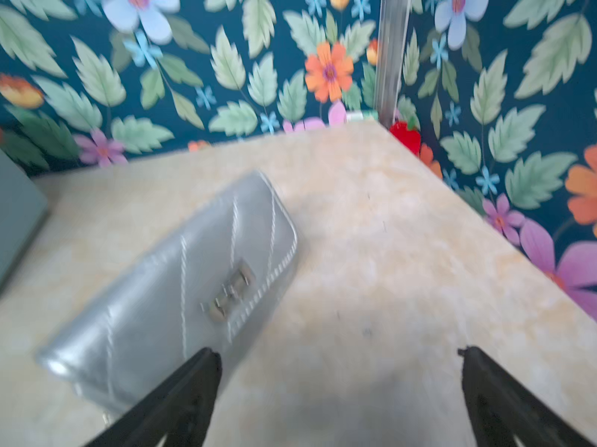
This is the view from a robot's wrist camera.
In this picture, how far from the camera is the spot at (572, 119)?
0.204 m
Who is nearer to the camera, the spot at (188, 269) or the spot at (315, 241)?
the spot at (188, 269)
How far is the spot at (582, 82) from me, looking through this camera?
0.192 m
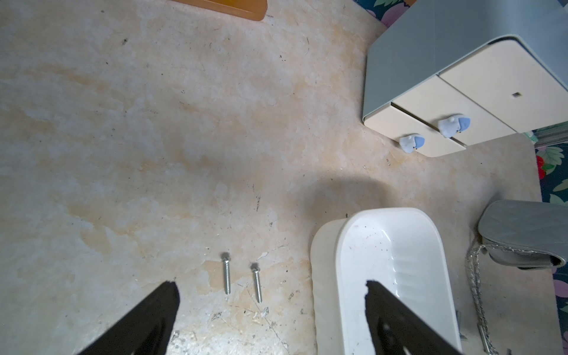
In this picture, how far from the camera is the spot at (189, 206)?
0.204 m
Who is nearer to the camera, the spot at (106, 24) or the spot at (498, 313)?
the spot at (106, 24)
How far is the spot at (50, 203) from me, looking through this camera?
0.165 m
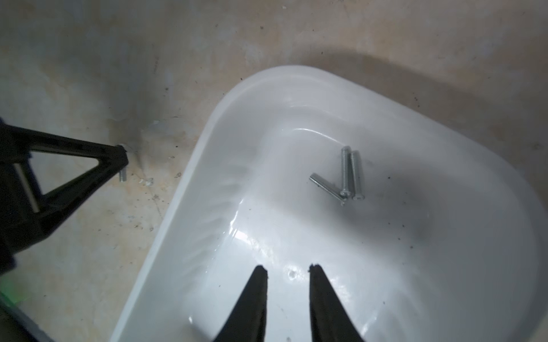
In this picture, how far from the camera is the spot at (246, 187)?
0.166 m
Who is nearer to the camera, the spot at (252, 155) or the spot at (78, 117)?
the spot at (252, 155)
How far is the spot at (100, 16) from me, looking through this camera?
0.206 m
